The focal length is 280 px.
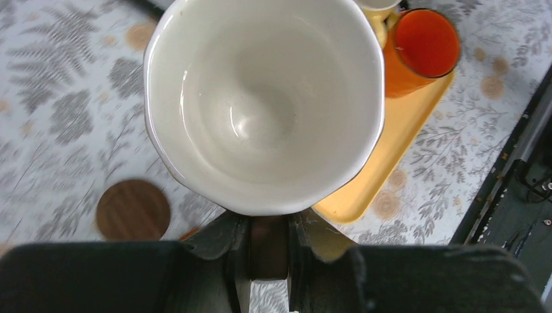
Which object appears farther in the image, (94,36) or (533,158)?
(533,158)

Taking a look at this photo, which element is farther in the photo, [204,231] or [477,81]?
[477,81]

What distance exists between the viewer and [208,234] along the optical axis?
0.08 meters

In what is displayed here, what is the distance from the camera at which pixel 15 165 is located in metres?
0.34

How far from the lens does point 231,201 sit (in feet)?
0.31

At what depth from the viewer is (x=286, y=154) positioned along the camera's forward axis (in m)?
0.11

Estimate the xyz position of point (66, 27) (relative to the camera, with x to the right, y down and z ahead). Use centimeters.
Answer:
(-28.3, -17.6, 37.1)

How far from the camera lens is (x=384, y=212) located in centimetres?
39.3

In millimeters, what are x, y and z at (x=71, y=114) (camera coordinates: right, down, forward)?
(-267, -58, 358)

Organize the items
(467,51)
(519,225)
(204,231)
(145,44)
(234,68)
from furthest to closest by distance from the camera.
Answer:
(467,51)
(519,225)
(145,44)
(234,68)
(204,231)

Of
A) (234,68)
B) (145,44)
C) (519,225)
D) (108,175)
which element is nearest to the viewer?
(234,68)

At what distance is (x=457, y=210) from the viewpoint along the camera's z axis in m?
0.41

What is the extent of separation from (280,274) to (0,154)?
420mm

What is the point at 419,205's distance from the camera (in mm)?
400

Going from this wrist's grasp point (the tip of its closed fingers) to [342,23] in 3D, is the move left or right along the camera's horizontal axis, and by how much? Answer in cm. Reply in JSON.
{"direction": "right", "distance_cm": 2.4}

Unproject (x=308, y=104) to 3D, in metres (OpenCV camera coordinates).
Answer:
(0.013, -0.023, 0.115)

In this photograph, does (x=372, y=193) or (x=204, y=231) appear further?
(x=372, y=193)

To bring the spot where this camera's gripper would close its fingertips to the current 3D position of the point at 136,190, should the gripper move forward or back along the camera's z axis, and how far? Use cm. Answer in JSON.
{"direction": "forward", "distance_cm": 20.3}

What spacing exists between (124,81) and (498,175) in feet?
1.85

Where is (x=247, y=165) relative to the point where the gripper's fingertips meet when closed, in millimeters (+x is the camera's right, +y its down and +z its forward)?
(-9, -16, -44)

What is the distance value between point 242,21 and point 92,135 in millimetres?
346

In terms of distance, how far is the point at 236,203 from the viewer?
3.73 inches

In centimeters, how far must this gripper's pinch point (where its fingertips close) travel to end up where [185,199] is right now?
24.6

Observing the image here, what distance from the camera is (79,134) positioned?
357 millimetres

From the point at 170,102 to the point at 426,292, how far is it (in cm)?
8.9

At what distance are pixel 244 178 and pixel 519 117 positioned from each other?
52.1 cm

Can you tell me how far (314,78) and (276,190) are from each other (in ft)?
0.15
